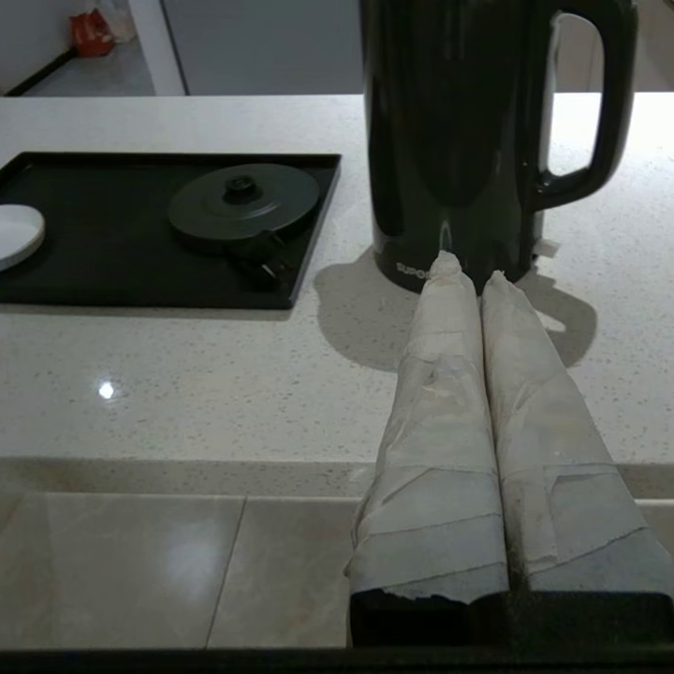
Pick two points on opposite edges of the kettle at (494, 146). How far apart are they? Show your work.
Actual size ≈ 17.3 cm
Edges: (367, 146), (624, 146)
Apparent size = 624 - 367 = 257 px
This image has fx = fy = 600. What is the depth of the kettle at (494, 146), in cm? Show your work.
Distance from the camera = focal length · actual size / apparent size = 600 · 17.3 / 257 = 40.4 cm
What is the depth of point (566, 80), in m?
1.86
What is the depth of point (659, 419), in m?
0.38
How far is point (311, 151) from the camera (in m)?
0.66
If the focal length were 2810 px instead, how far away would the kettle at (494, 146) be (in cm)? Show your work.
Distance from the camera = focal length · actual size / apparent size = 2810 · 17.3 / 257 = 189.2 cm
